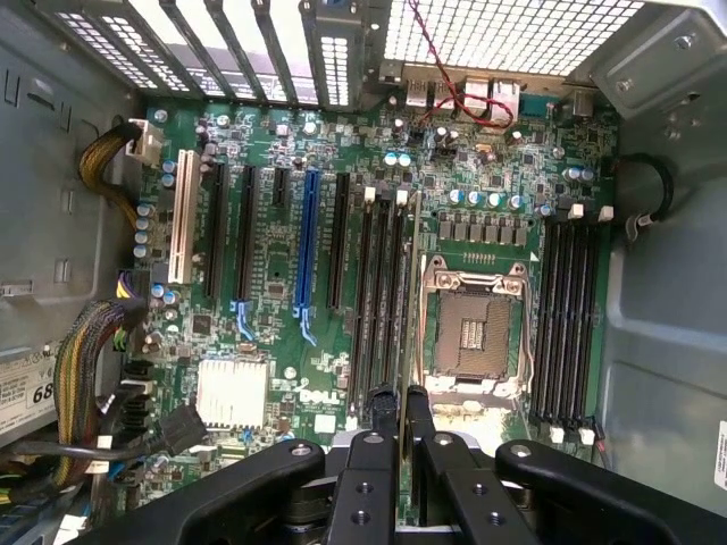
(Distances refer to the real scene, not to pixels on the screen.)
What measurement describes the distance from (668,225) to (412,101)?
0.170 metres

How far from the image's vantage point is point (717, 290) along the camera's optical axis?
0.217 m

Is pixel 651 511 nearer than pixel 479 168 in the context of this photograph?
Yes

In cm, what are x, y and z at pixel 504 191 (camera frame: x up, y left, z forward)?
(5.9, -9.7, 30.4)

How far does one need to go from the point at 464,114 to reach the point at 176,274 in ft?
0.699

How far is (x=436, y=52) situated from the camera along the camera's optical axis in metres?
0.248

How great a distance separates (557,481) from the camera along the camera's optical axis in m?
0.092

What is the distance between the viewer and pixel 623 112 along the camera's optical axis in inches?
10.04

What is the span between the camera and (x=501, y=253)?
304 mm

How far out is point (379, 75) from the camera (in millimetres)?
274

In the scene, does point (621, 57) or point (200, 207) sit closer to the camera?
point (621, 57)

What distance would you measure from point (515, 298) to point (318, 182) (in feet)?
0.503

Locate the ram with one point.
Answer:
(406, 285)

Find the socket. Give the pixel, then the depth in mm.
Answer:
(471, 329), 302 mm

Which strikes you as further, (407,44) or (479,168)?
(479,168)

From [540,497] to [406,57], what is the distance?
240mm

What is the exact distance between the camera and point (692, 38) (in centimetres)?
18.5

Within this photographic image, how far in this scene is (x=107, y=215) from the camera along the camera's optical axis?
275 mm

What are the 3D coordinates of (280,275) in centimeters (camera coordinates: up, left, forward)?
(0.2, 5.6, 30.1)
